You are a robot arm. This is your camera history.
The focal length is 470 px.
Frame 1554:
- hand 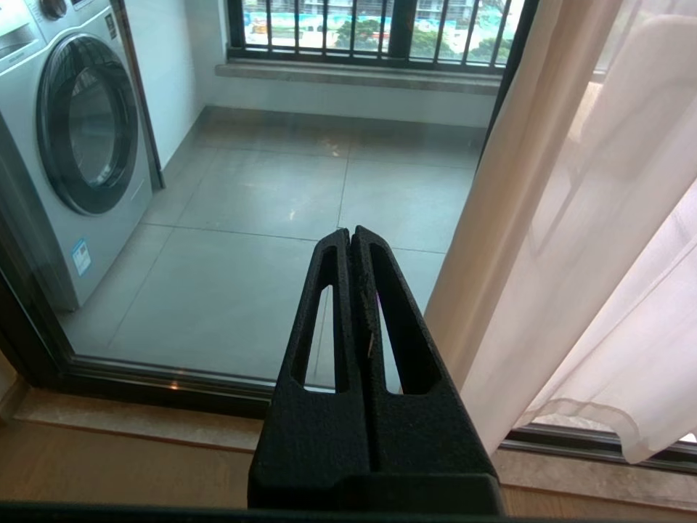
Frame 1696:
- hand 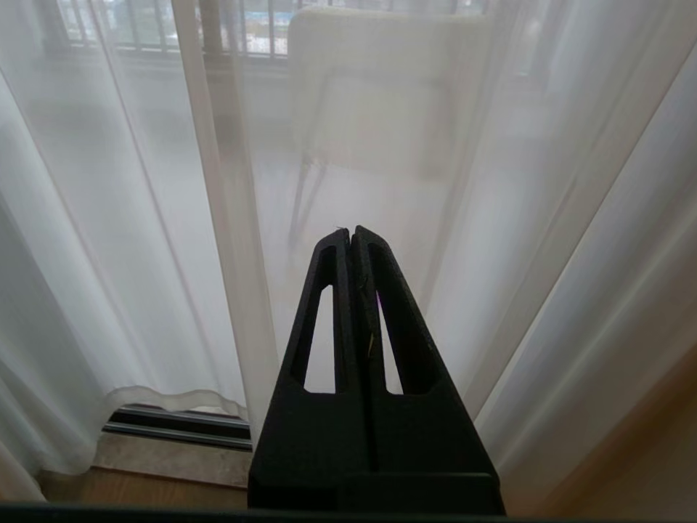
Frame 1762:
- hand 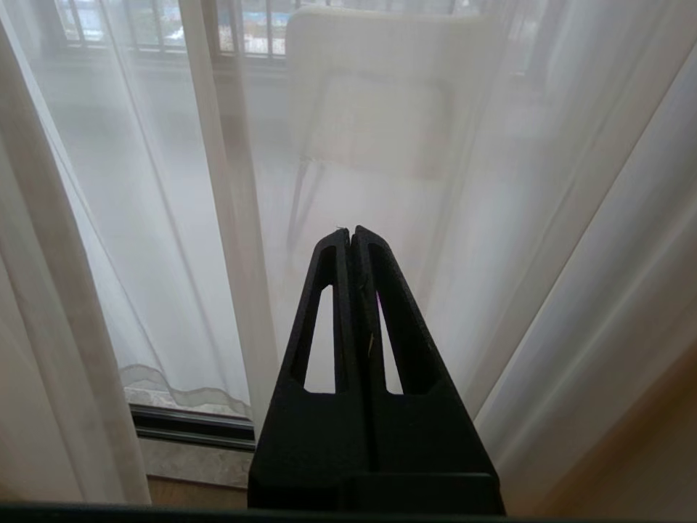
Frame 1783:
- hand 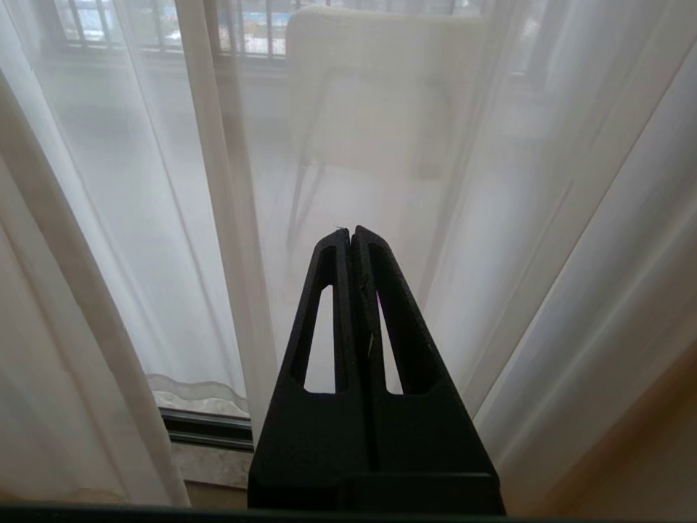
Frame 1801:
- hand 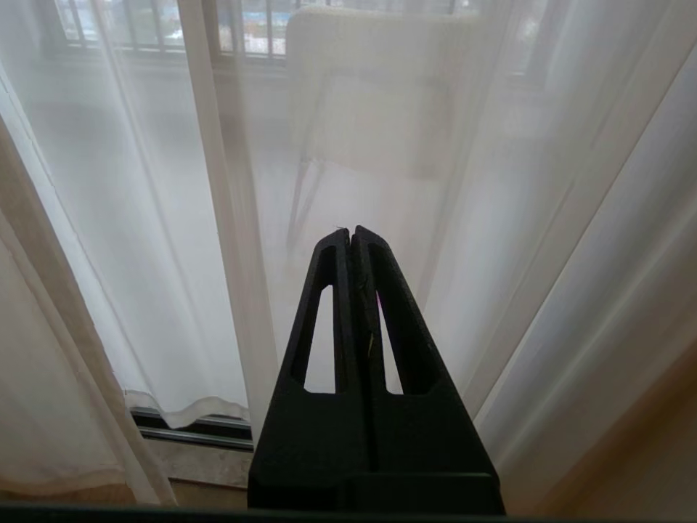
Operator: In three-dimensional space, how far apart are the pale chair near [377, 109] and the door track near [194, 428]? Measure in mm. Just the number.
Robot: 960
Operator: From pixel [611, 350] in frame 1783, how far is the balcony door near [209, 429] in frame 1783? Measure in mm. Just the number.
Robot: 904
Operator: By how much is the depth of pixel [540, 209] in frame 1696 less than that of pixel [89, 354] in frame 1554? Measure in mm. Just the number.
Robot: 609
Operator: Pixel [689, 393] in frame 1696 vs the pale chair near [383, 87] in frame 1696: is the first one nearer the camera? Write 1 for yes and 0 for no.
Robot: 0
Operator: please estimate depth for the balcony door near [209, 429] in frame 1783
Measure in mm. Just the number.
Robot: 1128
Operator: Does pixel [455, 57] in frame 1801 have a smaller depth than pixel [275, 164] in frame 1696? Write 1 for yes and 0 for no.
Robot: 1
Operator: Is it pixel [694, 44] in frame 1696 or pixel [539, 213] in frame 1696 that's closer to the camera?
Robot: pixel [694, 44] in frame 1696
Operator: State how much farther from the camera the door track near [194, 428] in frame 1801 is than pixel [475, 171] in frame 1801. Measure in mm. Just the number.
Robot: 598
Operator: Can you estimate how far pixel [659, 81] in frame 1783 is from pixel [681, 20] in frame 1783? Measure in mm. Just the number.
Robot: 50
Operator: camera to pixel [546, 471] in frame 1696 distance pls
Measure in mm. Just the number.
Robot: 785
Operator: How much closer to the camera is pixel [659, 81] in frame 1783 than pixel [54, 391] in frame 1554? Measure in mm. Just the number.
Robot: 689
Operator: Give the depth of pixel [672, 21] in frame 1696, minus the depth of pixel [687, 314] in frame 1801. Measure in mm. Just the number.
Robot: -106
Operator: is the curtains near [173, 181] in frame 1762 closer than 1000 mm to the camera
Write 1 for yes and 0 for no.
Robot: 1
